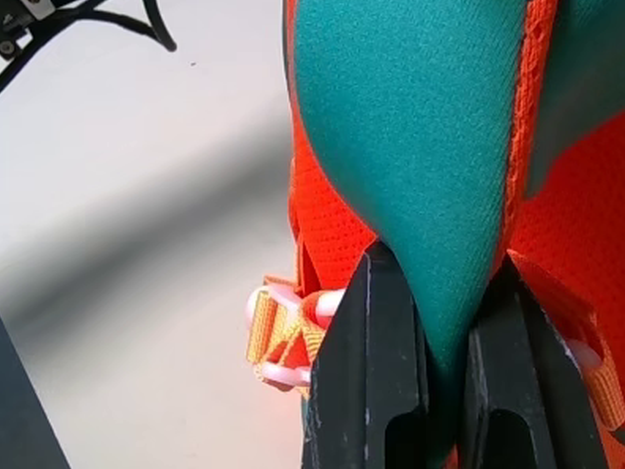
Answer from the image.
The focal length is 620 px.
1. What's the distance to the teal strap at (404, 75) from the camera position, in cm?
8.7
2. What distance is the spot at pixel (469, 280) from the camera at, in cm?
8.9
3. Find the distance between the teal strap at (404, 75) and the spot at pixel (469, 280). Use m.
0.031
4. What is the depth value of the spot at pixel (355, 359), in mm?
86
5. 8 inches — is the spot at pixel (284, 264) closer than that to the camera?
No.
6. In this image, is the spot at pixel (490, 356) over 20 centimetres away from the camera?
No.
